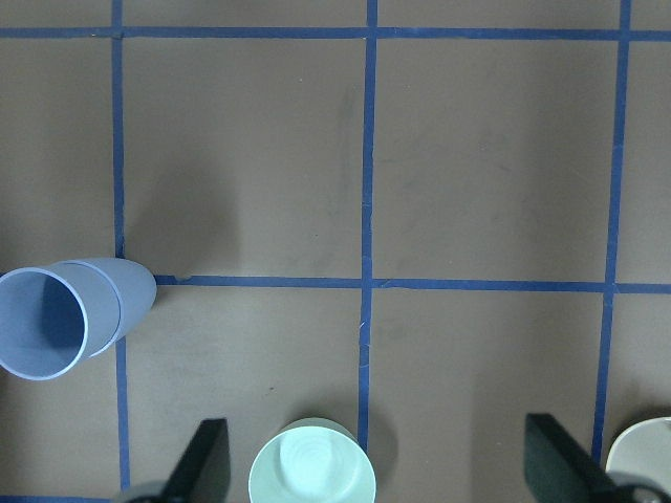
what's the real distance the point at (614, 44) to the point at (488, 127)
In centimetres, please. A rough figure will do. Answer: 14 cm
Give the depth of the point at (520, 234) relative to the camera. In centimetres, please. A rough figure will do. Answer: 47 cm
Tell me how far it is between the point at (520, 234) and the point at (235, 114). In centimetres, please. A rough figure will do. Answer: 30 cm
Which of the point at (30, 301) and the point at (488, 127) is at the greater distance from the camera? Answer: the point at (488, 127)
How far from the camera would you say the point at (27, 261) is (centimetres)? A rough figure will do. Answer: 48 cm
